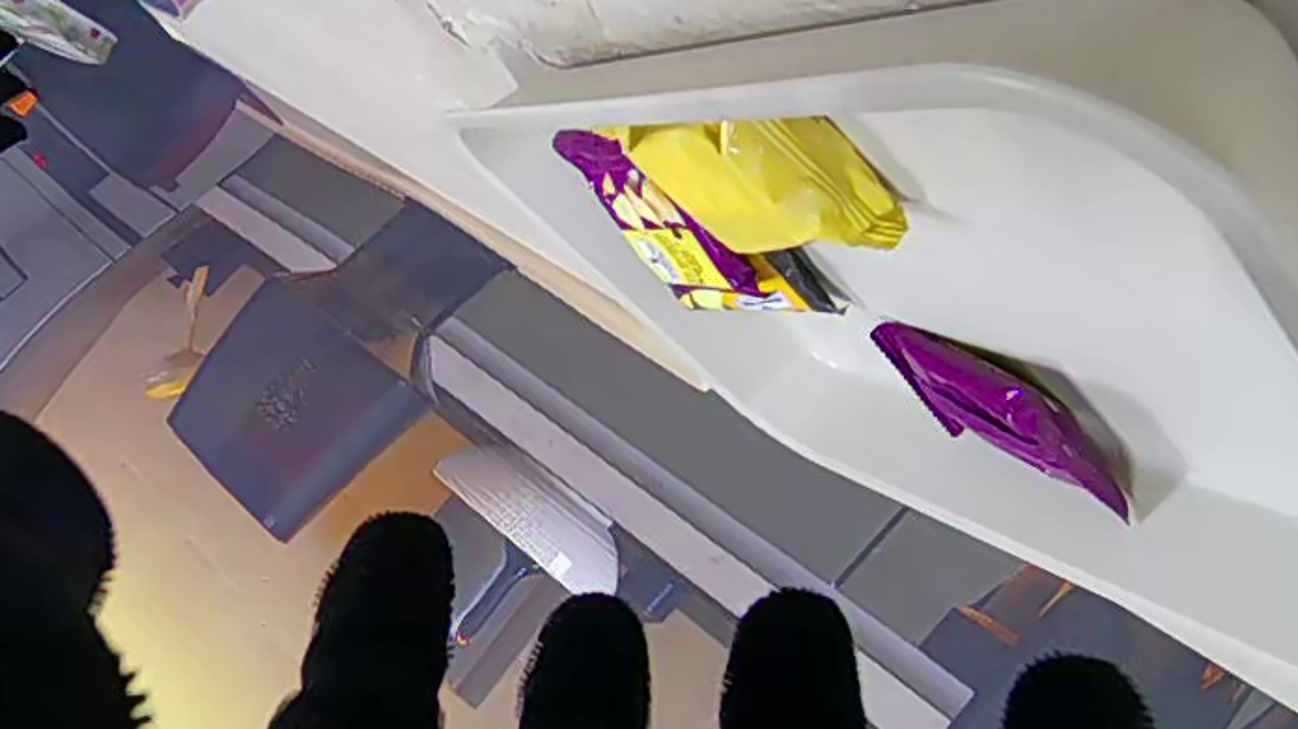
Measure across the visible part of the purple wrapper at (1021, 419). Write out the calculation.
True size ≈ 7.7 cm
Edges: (879, 350), (1108, 461)
Apparent size = √((1108 - 879)² + (461 - 350)²) = 254 px
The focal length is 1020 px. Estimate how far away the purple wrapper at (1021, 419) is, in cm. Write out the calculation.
Distance from the camera = focal length × true size / apparent size = 1020 × 7.7 / 254 = 30.9 cm
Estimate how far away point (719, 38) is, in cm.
28.2
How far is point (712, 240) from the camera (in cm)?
34.1
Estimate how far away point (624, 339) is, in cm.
64.1
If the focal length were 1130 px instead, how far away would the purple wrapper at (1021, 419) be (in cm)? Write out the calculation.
Distance from the camera = focal length × true size / apparent size = 1130 × 7.7 / 254 = 34.3 cm
